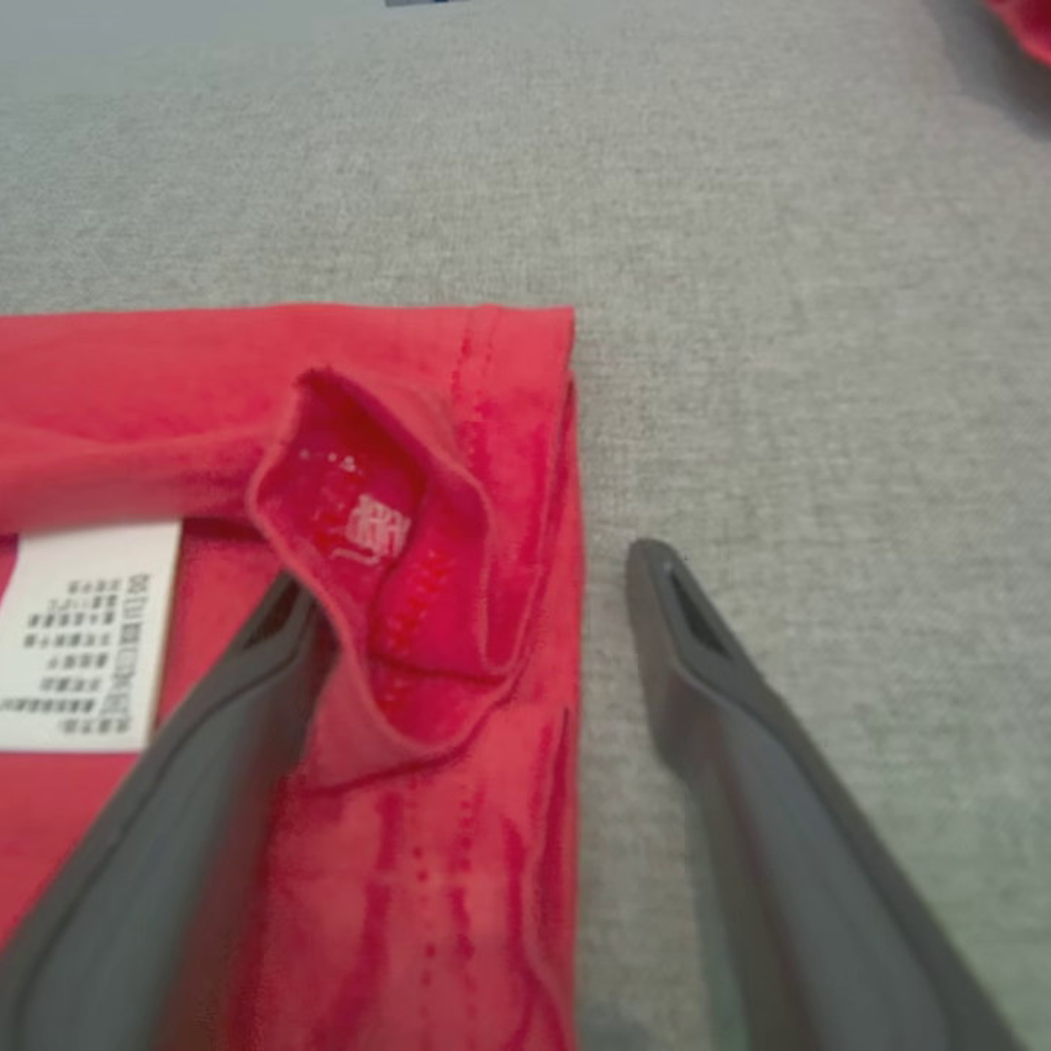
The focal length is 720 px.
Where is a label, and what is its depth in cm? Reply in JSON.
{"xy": [60, 691], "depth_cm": 9.3}
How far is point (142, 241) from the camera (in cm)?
15.9
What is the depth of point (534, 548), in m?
0.098
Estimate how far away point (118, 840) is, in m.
0.062
